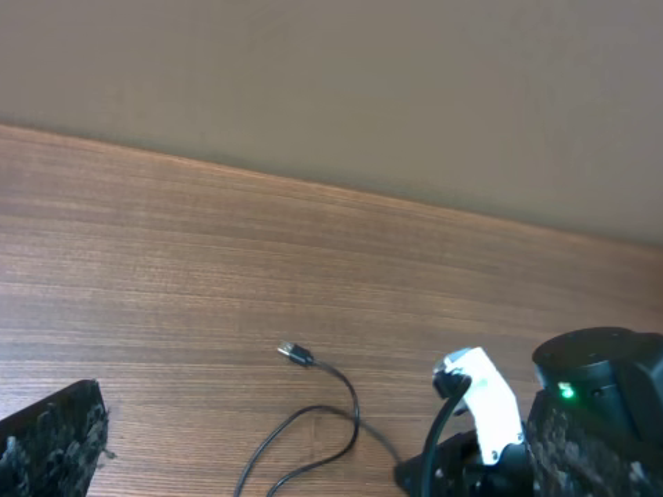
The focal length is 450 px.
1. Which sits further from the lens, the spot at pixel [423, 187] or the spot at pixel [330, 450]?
the spot at pixel [423, 187]
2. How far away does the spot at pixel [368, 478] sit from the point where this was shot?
38.3 cm
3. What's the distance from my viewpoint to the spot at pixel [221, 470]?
35.4 cm
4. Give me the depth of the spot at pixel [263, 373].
40.8 cm
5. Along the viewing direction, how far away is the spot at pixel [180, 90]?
46.3 cm
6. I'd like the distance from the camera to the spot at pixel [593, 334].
27.2 cm
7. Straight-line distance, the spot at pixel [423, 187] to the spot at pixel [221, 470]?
40.6 cm
